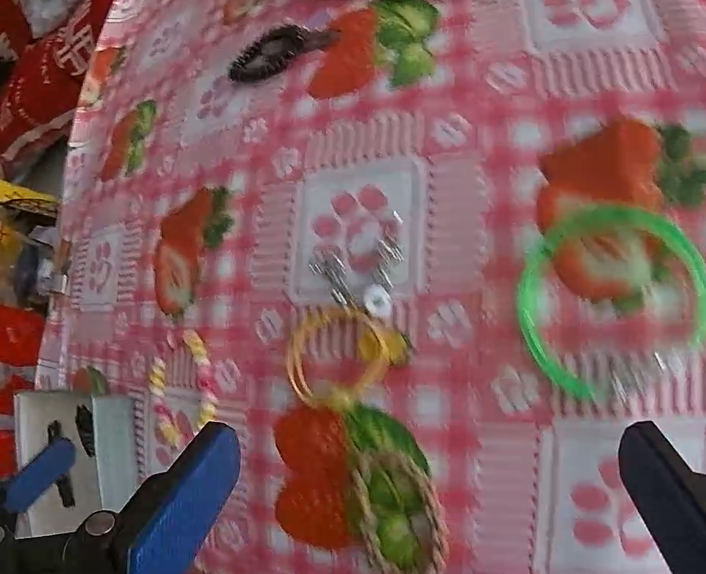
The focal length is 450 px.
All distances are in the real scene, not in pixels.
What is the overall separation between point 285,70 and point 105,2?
1.138m

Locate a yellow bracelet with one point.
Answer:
[294,363]

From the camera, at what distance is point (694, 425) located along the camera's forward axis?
0.420 feet

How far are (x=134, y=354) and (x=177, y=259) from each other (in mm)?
79

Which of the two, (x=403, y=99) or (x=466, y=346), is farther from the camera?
(x=403, y=99)

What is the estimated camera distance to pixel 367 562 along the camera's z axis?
18.5cm

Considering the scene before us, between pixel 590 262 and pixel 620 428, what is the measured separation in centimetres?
6.8

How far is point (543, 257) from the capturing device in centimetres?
17.2

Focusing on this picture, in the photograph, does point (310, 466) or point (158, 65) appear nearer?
point (310, 466)

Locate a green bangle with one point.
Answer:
[615,215]

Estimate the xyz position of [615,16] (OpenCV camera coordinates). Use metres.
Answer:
(0.127, -0.142, 0.170)

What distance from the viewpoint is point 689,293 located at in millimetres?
138

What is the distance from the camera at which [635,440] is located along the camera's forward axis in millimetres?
87

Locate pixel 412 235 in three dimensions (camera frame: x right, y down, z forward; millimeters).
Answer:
(27, -24, 204)

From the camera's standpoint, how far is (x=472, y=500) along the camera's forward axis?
0.550 ft

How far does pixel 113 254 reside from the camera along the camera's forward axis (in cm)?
33.6

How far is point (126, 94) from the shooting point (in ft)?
1.320

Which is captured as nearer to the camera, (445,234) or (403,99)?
(445,234)

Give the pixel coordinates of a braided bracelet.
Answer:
[433,517]

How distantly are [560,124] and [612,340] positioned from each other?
99 millimetres
